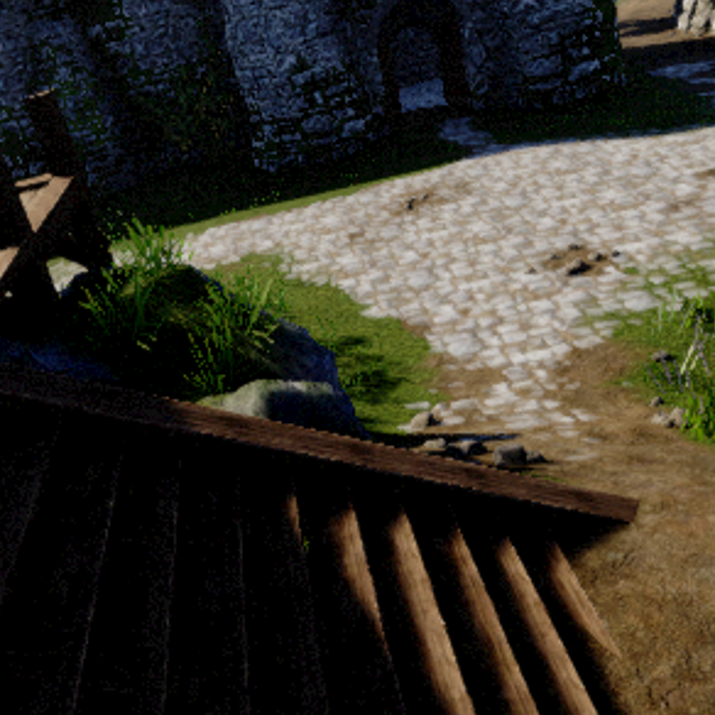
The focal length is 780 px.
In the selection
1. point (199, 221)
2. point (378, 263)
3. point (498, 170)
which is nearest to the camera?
point (378, 263)

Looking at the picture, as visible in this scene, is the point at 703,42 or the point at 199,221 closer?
the point at 199,221

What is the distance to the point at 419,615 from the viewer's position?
15.0 ft

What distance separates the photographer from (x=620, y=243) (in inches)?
566

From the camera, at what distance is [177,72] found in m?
26.5

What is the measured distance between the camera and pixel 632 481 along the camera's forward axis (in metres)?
6.87

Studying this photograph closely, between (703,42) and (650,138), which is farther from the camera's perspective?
(703,42)

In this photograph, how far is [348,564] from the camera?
187 inches

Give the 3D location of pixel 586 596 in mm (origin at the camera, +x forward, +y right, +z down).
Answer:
(5240, 1446, 1526)

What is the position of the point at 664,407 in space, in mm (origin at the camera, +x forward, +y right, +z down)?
(9655, 3581, 576)

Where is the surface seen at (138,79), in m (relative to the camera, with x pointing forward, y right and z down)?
(26.43, -7.68, -9.70)

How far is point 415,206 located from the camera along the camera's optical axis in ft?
59.7

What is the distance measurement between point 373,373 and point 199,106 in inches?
732

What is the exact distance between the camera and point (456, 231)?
16.4 m

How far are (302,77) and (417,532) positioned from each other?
20.4 m

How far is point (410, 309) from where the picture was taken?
13.6 metres

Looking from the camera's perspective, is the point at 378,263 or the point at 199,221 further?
the point at 199,221

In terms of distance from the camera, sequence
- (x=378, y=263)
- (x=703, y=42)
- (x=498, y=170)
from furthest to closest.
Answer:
1. (x=703, y=42)
2. (x=498, y=170)
3. (x=378, y=263)

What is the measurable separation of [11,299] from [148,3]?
2130 centimetres

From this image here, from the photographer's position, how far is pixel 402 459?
5703mm

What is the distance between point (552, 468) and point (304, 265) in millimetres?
9921

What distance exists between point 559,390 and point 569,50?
17.7 m

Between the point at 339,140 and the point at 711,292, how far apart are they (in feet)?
48.3
